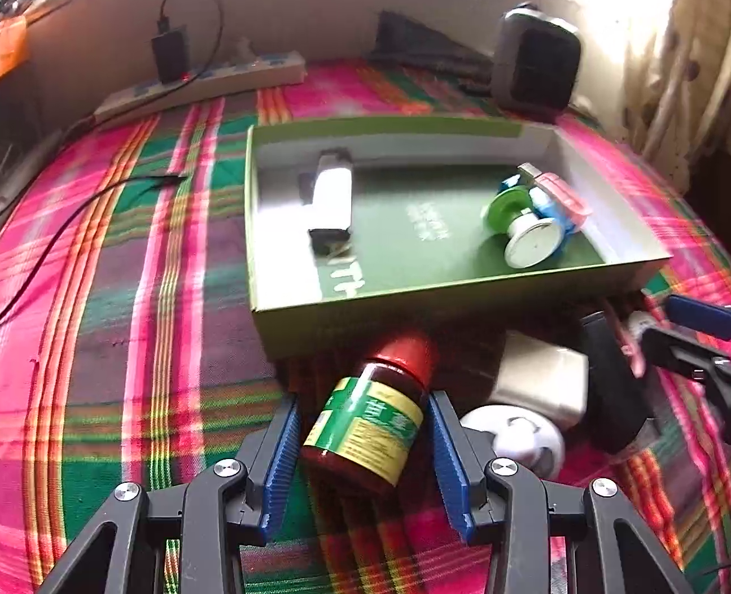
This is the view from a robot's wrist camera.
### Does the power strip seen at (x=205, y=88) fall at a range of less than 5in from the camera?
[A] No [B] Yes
A

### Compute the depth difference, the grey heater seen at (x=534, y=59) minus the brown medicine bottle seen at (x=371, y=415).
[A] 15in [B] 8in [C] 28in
B

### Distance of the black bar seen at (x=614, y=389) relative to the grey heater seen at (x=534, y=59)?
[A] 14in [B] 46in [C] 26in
A

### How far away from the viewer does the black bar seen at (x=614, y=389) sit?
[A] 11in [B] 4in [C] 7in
B

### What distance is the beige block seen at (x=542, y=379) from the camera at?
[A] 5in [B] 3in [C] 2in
A

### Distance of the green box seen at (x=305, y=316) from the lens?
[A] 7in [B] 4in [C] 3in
B

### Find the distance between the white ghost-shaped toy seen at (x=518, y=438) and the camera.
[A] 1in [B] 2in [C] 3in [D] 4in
D

